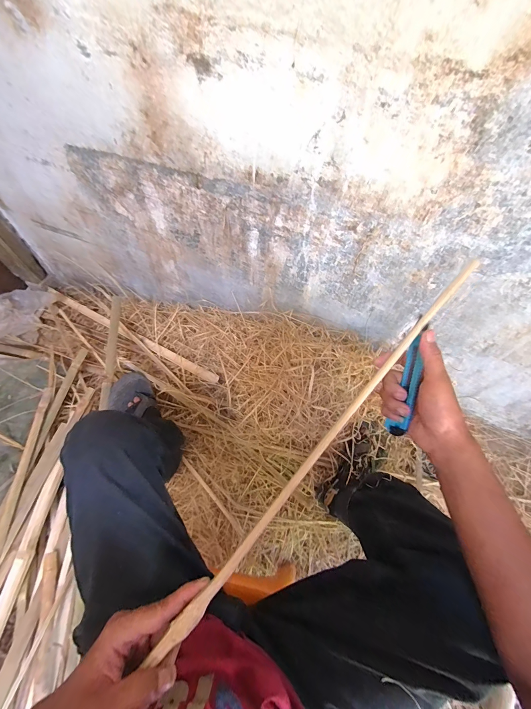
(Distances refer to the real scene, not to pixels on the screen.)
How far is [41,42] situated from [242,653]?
94.3 cm

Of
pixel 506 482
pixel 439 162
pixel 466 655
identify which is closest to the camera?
pixel 466 655

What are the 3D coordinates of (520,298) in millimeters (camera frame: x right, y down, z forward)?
(479, -106, 536)

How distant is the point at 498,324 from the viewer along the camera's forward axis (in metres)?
0.606

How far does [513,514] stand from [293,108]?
567mm

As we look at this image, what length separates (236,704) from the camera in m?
0.334

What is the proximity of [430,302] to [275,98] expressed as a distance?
1.545ft

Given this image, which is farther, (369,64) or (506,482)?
(506,482)

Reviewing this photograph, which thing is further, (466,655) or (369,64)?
(369,64)

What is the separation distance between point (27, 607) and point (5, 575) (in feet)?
0.282

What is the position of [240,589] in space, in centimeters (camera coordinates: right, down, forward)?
(-4.8, 43.8, 53.3)

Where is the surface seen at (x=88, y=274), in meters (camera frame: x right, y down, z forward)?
(-0.625, -0.283, 1.009)

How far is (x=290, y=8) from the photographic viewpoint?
0.333m

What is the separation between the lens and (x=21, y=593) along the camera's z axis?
62.7 centimetres

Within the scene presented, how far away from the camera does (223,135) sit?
473 millimetres

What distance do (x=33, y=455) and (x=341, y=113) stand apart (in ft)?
3.206

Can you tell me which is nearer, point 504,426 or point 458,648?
point 458,648

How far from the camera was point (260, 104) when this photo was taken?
422mm

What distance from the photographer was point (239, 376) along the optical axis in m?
0.828

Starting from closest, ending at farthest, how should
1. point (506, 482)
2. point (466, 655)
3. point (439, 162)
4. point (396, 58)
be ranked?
point (466, 655), point (396, 58), point (439, 162), point (506, 482)

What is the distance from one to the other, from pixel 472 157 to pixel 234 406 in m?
0.699

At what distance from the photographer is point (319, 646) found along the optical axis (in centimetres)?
37.2

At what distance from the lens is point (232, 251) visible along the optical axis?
0.691 m
